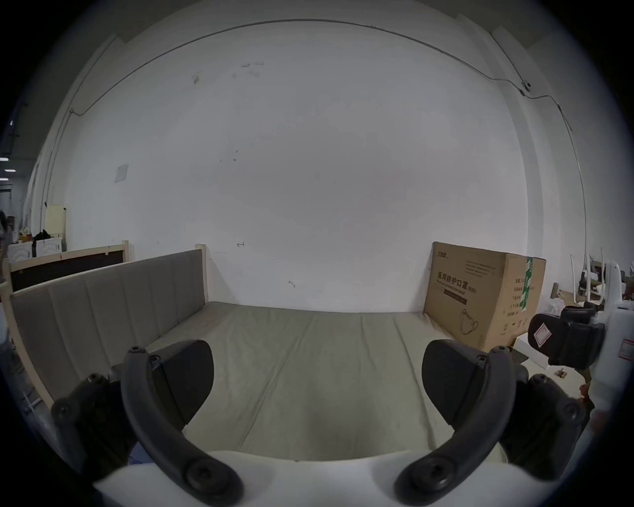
Input: What depth would a depth sensor at the camera report for pixel [238, 277] in cm?
Output: 112.4 cm
Input: What depth would a depth sensor at the camera report for pixel [275, 192] in cm?
Output: 106.7 cm
Input: What depth would a depth sensor at the camera report for pixel [184, 173] in cm?
Output: 101.6 cm
Input: What depth would a depth sensor at the camera report for pixel [376, 409] in cm?
Output: 40.7 cm
Input: What depth would a depth sensor at the camera report for pixel [215, 184] in cm?
Output: 104.3 cm
Input: What depth would a depth sensor at the camera report for pixel [217, 203] in cm?
Output: 106.1 cm
